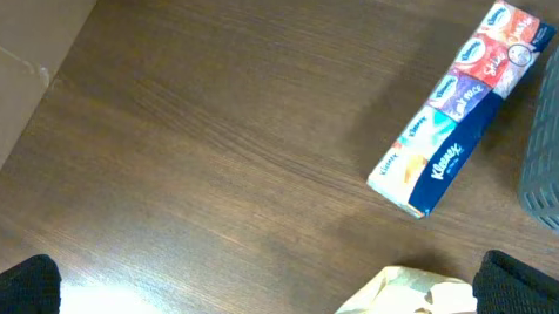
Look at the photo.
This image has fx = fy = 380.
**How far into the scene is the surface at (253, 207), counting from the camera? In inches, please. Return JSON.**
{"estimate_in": 19.2}

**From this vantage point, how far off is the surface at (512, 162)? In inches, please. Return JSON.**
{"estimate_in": 17.6}

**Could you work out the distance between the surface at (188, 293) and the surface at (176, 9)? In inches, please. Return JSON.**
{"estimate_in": 16.2}

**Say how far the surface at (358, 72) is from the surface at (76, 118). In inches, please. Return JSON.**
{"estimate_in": 16.3}

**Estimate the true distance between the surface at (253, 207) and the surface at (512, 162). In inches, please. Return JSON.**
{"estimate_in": 12.5}

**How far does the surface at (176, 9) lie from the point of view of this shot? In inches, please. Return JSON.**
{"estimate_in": 22.8}

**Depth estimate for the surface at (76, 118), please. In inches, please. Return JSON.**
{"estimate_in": 22.2}

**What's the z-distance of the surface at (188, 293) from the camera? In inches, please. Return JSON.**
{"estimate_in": 18.7}

